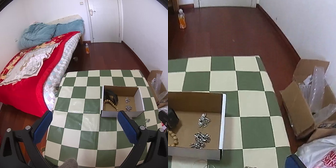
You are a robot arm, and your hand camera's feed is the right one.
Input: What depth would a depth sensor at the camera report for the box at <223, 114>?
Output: 26.9 centimetres.
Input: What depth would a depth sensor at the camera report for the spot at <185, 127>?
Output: 30.7 centimetres.
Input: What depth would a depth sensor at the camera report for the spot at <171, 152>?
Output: 23.4 centimetres.
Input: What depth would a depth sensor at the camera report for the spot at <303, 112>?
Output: 74.6 centimetres.
